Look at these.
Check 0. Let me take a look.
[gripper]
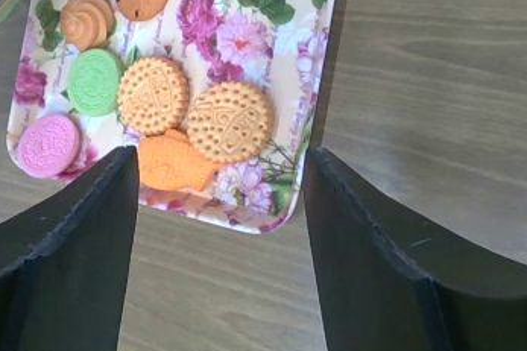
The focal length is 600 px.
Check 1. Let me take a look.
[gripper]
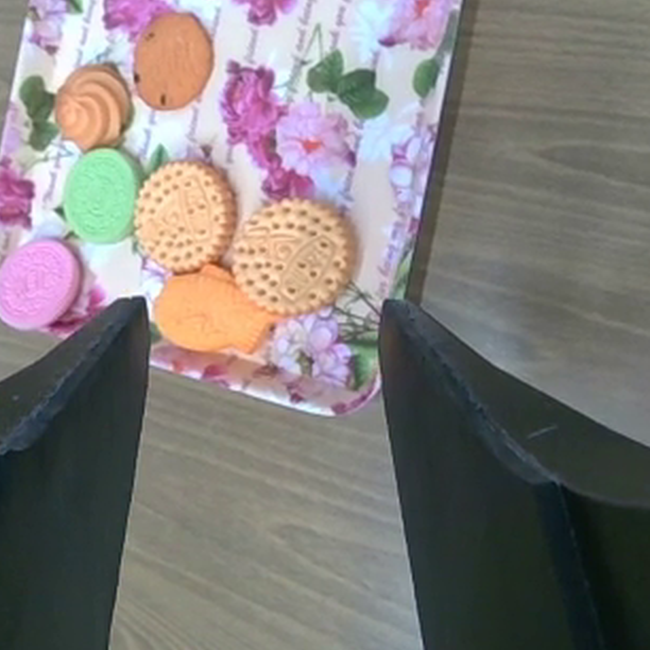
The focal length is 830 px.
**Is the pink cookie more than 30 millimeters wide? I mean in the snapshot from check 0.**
yes

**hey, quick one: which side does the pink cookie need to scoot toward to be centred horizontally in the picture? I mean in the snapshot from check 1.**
right

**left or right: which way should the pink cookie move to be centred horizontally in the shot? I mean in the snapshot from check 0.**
right

